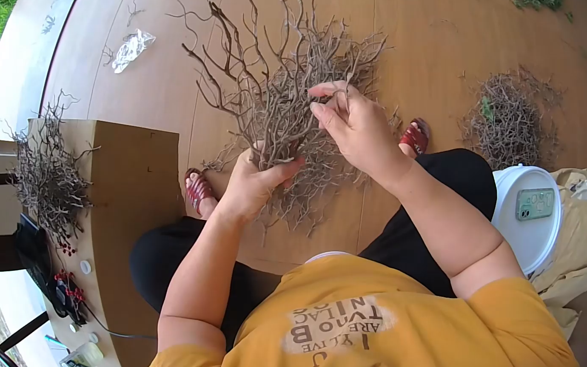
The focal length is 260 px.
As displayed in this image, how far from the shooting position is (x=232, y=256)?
37.0 cm

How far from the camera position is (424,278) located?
375 mm

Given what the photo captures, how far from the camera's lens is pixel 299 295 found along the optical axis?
37.2 cm

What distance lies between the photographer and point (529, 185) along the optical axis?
0.46m

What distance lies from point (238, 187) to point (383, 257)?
0.27 metres

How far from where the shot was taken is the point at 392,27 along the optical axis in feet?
2.51

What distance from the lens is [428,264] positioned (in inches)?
14.66

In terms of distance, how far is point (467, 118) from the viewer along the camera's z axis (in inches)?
29.91

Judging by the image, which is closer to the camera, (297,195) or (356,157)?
(356,157)

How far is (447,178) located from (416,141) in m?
0.41

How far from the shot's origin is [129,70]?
831 millimetres

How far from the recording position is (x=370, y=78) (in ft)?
2.57

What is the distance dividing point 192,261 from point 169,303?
0.08 m

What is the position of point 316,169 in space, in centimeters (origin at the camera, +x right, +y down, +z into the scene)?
(7.1, -4.2, 79.5)

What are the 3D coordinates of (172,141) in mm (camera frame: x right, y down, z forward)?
(-297, -98, 587)

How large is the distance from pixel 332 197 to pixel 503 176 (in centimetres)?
51.3

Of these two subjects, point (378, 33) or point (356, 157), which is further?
point (378, 33)

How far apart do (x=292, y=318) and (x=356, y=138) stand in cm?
22.1

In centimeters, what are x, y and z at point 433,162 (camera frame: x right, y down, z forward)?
(23.6, -3.2, 39.8)

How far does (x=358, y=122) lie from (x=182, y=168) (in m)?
0.73
